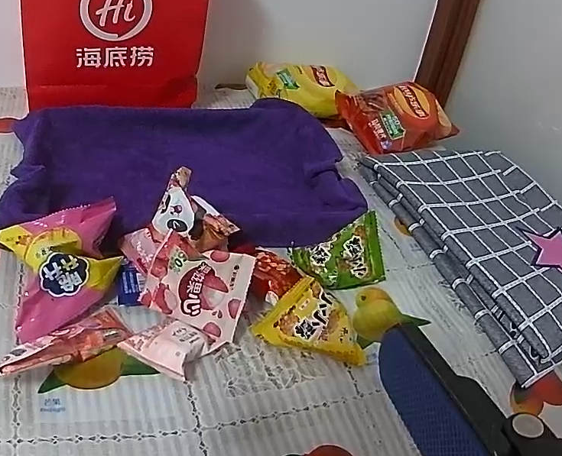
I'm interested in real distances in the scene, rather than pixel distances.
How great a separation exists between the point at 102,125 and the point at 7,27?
23.0 centimetres

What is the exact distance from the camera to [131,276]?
36.2cm

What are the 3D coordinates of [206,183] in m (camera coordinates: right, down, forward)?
(-0.079, -0.047, 0.497)

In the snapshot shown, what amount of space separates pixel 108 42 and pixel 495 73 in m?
0.631

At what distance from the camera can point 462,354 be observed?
392mm

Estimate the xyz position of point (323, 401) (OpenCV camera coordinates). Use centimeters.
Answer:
(3.5, 12.7, 33.1)

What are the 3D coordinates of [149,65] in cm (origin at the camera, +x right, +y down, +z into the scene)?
(-15.8, -20.1, 53.9)

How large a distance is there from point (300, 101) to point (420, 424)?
0.597 metres

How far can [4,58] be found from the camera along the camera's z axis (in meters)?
0.555

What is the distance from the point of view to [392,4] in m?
0.739

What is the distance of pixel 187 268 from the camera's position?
328 mm

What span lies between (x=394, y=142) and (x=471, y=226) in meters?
0.177

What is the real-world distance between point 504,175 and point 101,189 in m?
0.538

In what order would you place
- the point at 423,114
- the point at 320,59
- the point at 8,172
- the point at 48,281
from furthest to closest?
the point at 320,59, the point at 423,114, the point at 8,172, the point at 48,281

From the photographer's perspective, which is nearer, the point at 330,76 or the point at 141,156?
the point at 141,156

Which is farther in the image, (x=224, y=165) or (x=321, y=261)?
(x=224, y=165)

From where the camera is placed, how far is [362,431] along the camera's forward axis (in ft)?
1.046

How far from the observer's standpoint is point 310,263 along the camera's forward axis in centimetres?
40.5

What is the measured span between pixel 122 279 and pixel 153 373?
0.276 ft

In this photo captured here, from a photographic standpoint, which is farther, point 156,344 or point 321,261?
point 321,261

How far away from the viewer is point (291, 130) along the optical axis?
22.86 inches

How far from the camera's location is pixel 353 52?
30.68 inches

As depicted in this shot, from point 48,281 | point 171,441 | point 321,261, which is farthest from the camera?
point 321,261
